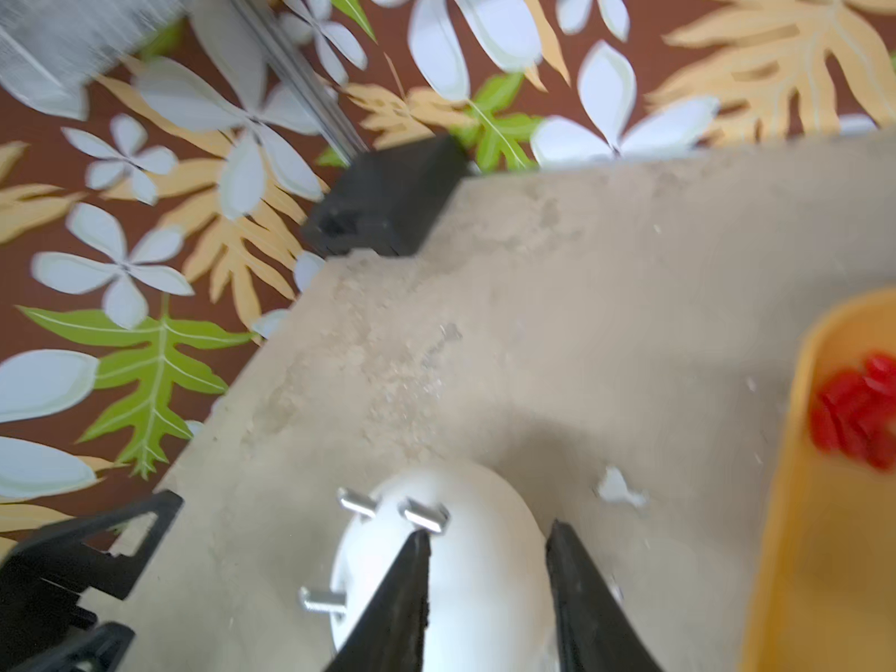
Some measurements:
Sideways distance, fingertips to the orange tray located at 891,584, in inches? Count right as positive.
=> +7.4
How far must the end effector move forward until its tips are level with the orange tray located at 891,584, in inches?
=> 1.9
